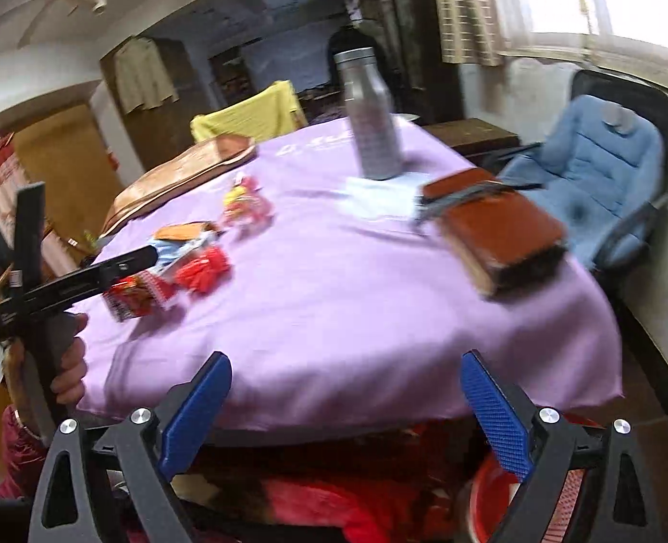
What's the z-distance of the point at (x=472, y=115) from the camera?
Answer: It's about 154.5 centimeters away.
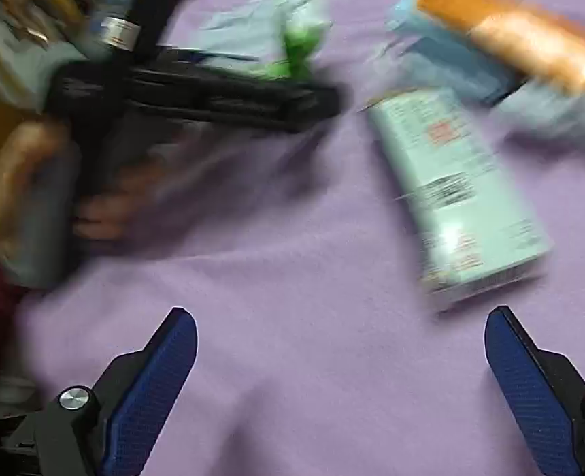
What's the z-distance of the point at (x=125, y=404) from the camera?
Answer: It's about 7.6 centimeters away.
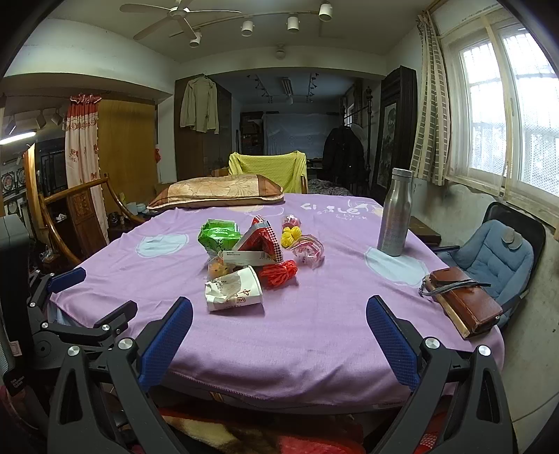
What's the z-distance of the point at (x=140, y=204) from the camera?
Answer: It's about 210.4 centimeters away.
